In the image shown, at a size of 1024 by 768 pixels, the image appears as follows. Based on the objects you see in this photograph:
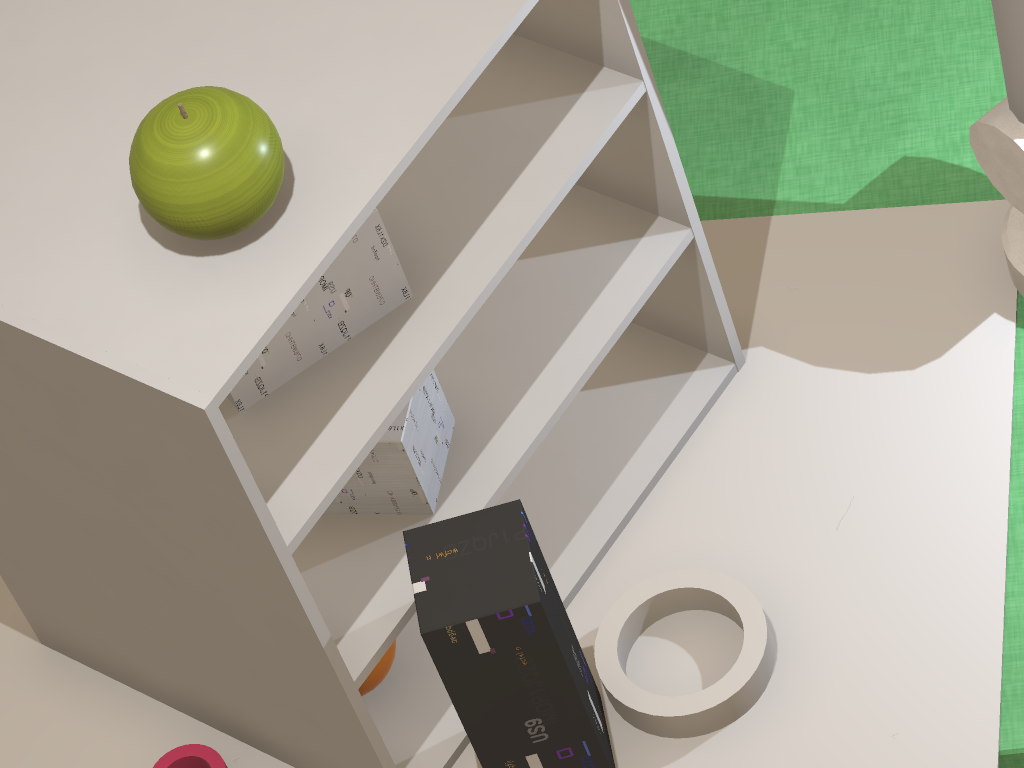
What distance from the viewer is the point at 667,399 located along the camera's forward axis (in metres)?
2.537

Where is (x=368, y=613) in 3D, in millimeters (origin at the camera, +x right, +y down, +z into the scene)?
(-81, 130, 2324)

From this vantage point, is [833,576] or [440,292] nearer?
[440,292]

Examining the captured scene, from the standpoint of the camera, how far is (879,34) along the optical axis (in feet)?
8.826

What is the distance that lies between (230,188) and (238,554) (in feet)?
0.739

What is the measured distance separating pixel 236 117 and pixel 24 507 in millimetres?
359

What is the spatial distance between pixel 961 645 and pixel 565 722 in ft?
0.803

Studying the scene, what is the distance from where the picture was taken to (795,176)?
2634mm

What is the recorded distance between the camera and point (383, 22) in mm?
2222

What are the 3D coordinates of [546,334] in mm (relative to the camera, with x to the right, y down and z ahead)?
(20, -29, 2415)

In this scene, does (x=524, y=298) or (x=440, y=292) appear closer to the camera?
(x=440, y=292)

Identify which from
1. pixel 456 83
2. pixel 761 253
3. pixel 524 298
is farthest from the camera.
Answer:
pixel 761 253

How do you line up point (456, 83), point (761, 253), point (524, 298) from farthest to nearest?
1. point (761, 253)
2. point (524, 298)
3. point (456, 83)

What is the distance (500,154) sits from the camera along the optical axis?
2.327 meters

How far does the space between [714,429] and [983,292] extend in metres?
0.187

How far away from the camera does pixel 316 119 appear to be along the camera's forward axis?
7.186ft

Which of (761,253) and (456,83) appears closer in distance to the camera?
(456,83)

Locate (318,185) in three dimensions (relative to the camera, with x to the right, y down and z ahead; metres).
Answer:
(-0.102, -0.104, 2.161)

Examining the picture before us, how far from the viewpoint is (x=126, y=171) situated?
220.1cm

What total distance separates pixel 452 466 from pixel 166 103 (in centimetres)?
34.6

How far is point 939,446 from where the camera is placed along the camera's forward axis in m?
2.476

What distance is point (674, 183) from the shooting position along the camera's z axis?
7.896 ft

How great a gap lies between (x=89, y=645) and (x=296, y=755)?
0.158m
